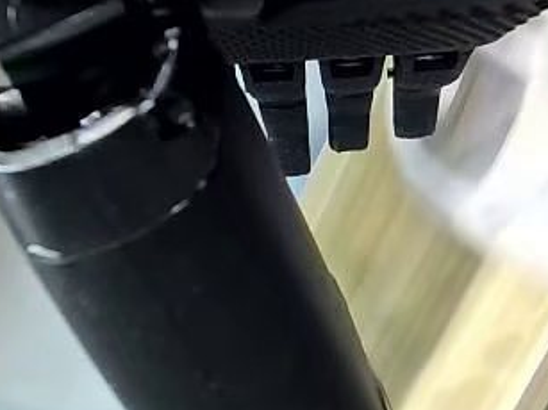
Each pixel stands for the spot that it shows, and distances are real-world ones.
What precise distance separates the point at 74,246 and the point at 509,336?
242 millimetres

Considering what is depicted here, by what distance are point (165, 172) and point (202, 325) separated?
19 mm

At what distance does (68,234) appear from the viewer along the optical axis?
0.056 m

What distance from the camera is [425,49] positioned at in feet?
0.252

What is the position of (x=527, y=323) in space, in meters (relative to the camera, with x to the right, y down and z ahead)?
(0.115, 0.054, 0.244)

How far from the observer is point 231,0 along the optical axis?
0.056m

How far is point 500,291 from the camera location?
0.270 metres

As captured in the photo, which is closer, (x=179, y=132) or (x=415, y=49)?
(x=179, y=132)

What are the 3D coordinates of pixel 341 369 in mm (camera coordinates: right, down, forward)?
(9, 23, 75)

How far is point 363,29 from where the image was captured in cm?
6.6

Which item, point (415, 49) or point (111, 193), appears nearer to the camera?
point (111, 193)

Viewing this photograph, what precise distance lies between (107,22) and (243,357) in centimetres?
4.1

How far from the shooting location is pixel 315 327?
0.230ft

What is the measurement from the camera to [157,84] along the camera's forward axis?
0.053 m

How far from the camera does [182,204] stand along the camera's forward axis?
0.056m

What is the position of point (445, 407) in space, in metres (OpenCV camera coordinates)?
(0.088, 0.103, 0.276)

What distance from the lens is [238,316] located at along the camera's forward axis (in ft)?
0.206

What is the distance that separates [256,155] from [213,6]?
0.057 feet

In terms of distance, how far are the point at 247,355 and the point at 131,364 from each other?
0.045 ft

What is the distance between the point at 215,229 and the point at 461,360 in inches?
10.01
